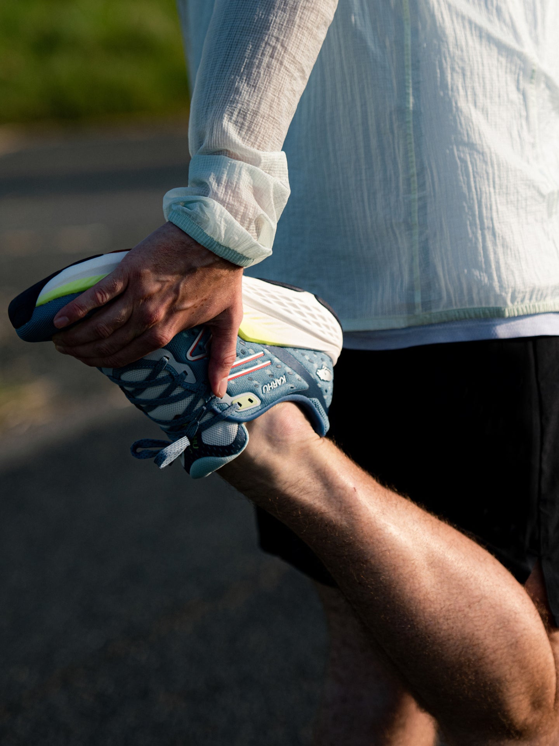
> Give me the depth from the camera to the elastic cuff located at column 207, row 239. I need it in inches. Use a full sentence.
The range from the camera to the elastic cuff located at column 207, row 239 is 36.7 in.
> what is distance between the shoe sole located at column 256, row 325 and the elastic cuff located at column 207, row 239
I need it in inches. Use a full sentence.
The estimated distance from the elastic cuff located at column 207, row 239 to the shoe sole located at column 256, row 325 is 6.0 in.
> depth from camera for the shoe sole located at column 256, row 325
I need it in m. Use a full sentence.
Relative to the camera, the shoe sole located at column 256, row 325 sits at a depth of 1.063 m.
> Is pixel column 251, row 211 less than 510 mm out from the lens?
No
